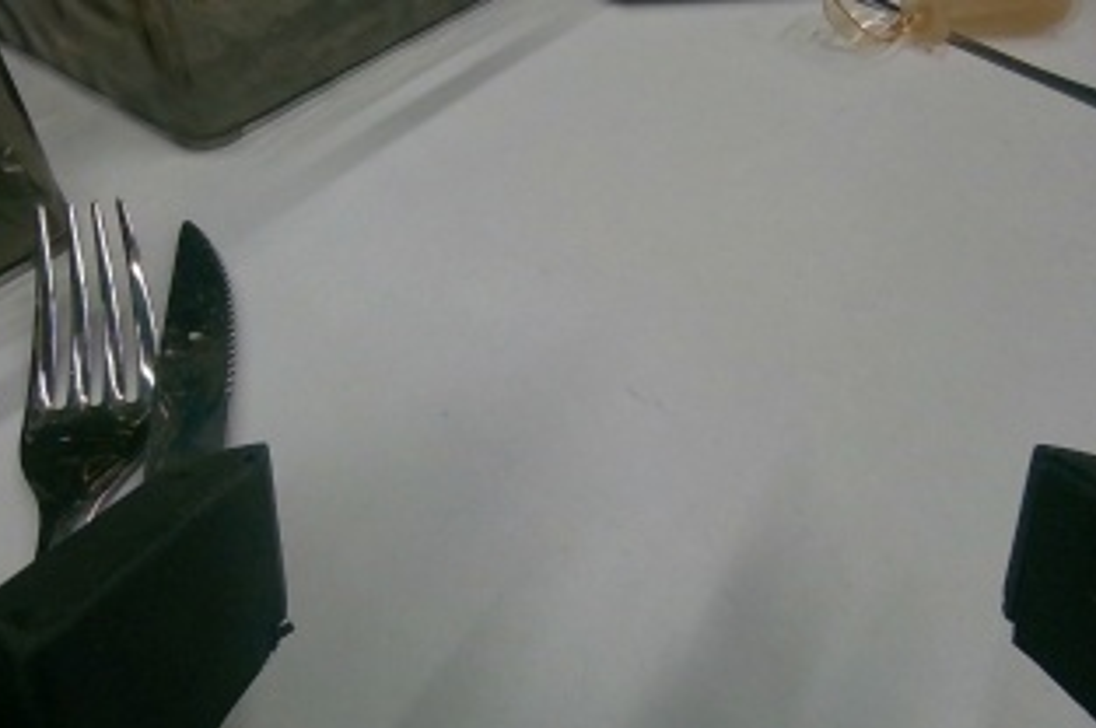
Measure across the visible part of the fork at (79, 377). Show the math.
True span ≈ 2.4 cm
Edge pixels: (29, 374), (152, 382)
Span in pixels = √((152 − 29)² + (382 − 374)²) = 123 px
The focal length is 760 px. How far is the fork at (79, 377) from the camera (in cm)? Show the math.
Distance = focal length × true span ÷ span in pixels = 760 × 2.4 ÷ 123 = 14.8 cm
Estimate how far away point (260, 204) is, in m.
0.194
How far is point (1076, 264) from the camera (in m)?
0.228
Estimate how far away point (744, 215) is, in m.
0.219
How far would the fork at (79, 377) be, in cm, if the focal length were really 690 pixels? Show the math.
Distance = focal length × true span ÷ span in pixels = 690 × 2.4 ÷ 123 = 13.5 cm
